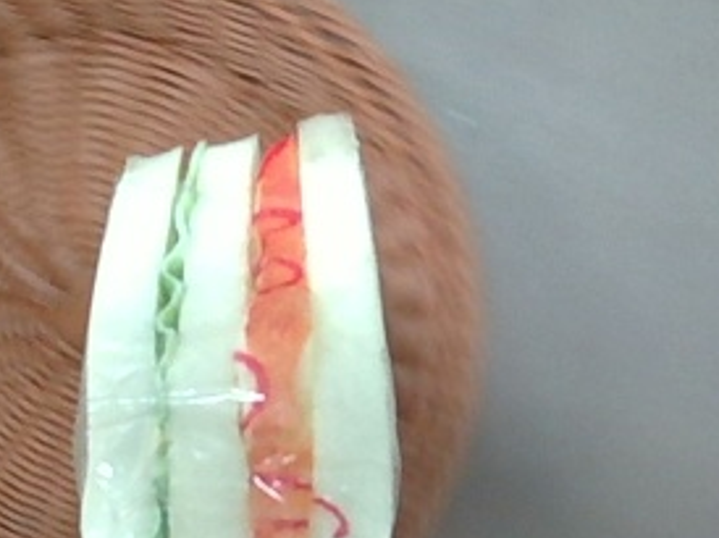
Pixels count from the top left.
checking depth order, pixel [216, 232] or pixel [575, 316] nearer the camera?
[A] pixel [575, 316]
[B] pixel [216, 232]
B
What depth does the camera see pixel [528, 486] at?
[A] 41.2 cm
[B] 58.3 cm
A
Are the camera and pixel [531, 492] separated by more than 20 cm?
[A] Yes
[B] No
A
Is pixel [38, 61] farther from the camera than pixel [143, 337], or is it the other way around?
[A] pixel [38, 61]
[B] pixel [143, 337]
A
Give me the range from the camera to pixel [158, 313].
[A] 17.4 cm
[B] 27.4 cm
A
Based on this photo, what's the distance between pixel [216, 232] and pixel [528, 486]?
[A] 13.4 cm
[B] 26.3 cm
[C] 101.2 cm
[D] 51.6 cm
B
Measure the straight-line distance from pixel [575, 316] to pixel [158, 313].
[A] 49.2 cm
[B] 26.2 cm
B
